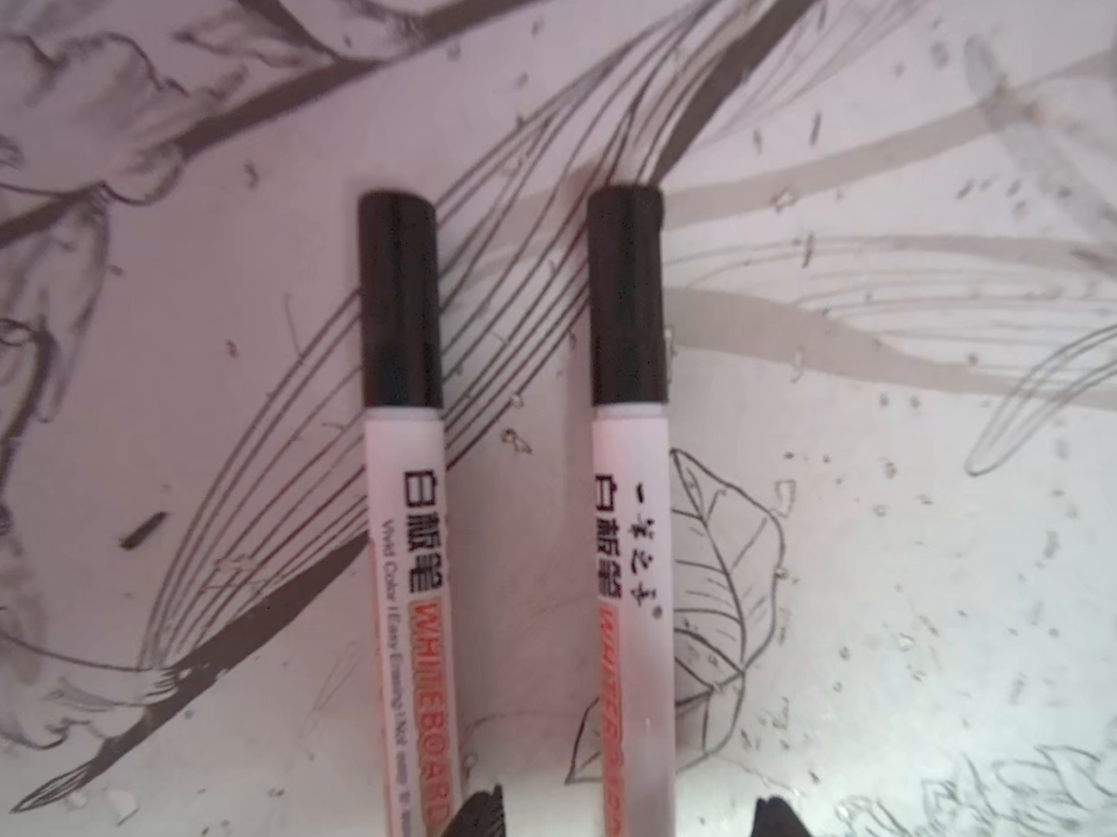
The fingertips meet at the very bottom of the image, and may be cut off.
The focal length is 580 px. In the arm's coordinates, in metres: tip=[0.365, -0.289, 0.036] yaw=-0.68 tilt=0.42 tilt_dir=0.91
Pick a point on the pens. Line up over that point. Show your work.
Pens: pixel (634, 618)
Spot straight below the gripper: (631, 799)
Error right in the image ≈ 0.000 m
Error up in the image ≈ 0.031 m
Image right, in the arm's axes = (cos(yaw), sin(yaw)) = (cos(-0.68), sin(-0.68)) = (0.778, -0.629)
Image up, in the arm's axes = (-sin(yaw), cos(yaw)) = (0.629, 0.778)
Move = error right × image right + error up × image up = 0.000 × (0.778, -0.629) + 0.031 × (0.629, 0.778) = (0.019, 0.024) m
Goal = tip + move = (0.365, -0.289) + (0.019, 0.024) = (0.384, -0.265) m
Length of the move = √(0.019² + 0.024²) = 0.031 m
Lined up to begin with (within 0.02 m)? 0.031 ≥ 0.02, so no
